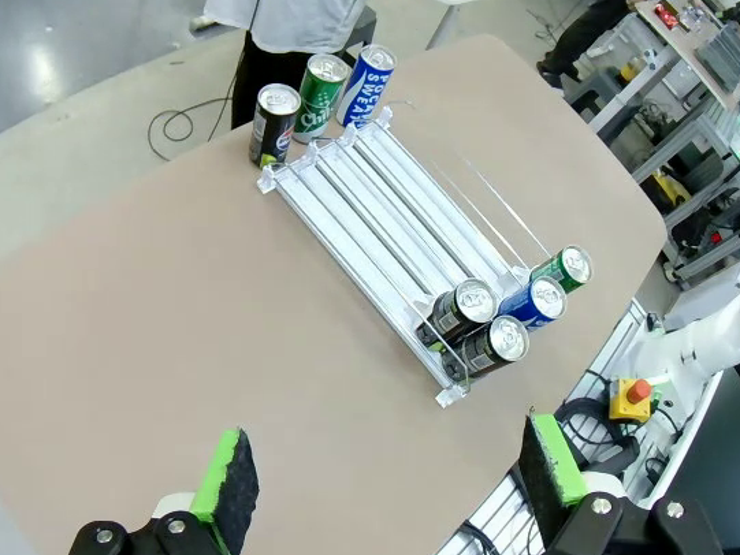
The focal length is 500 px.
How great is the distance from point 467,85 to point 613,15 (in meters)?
1.765

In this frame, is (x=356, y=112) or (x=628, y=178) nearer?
(x=356, y=112)

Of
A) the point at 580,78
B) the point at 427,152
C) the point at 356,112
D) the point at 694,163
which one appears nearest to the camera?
the point at 356,112

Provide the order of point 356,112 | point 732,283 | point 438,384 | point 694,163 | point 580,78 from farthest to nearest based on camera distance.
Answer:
point 580,78 > point 694,163 > point 732,283 > point 356,112 > point 438,384

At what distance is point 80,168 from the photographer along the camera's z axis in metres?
1.487

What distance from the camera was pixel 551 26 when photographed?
2940 mm

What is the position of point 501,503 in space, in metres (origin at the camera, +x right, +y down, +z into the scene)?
(0.216, 0.364, 0.726)

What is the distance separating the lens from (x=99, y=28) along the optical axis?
1764 millimetres

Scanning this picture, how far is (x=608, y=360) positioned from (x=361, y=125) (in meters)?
0.662

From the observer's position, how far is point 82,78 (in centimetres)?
163.4

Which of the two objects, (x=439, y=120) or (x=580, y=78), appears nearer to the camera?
(x=439, y=120)

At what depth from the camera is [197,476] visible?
1.565ft

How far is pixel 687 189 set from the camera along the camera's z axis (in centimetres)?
233.4

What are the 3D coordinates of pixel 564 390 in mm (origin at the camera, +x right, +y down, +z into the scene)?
(287, 163, 678)

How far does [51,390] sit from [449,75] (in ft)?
2.695

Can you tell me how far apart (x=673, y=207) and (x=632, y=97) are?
0.612 meters

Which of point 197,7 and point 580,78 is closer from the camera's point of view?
point 197,7

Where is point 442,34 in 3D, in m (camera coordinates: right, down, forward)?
(0.226, -0.740, 1.380)

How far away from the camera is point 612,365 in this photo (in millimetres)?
917

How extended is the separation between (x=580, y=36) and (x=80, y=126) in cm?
234.1

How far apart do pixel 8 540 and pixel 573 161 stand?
1.685 metres

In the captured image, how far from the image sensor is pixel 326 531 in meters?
0.498

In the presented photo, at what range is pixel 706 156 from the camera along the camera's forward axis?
2378 millimetres
